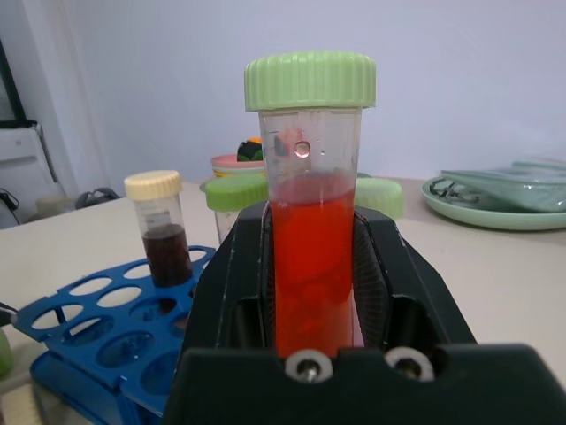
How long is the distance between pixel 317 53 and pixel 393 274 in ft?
0.156

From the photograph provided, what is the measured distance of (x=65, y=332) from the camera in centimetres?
19.0

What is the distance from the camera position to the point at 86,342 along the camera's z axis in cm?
18.8

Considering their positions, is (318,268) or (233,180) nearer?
(318,268)

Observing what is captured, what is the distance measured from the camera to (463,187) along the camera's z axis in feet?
1.378

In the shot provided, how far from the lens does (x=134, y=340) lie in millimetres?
182

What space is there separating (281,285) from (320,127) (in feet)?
0.136

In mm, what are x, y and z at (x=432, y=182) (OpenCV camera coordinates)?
(211, -41, 482)

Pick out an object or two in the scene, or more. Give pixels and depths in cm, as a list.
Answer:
- gripped tube [311,266]: 9.0 cm

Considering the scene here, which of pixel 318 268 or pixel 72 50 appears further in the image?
pixel 72 50

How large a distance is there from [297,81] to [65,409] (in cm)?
22.0

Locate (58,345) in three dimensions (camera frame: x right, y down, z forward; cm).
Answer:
(-11.4, 6.9, 17.9)

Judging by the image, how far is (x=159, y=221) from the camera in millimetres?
212

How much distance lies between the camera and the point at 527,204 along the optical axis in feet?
1.153

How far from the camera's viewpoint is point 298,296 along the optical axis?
0.303 ft

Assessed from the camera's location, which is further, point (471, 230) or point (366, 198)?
point (471, 230)

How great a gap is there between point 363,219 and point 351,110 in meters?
0.028

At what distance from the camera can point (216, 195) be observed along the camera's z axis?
0.158 m
